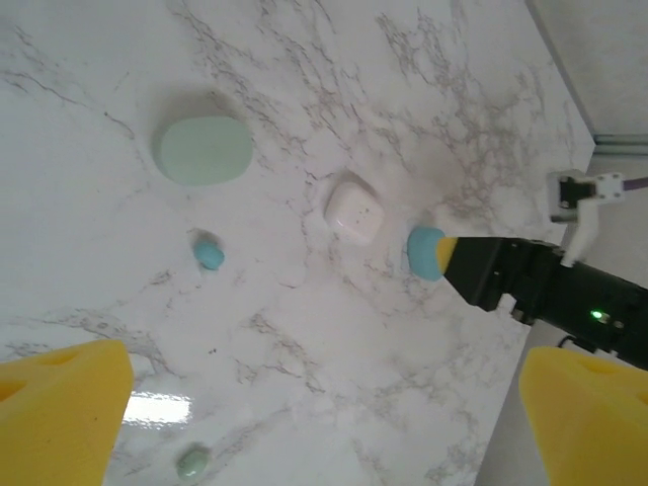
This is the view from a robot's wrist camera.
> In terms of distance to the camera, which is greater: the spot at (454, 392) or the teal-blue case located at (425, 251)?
spot at (454, 392)
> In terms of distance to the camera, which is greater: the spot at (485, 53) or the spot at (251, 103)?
spot at (485, 53)
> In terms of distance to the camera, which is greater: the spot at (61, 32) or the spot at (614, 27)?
spot at (614, 27)
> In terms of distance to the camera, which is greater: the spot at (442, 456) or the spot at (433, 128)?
spot at (442, 456)
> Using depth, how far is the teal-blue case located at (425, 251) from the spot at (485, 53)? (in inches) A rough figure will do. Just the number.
9
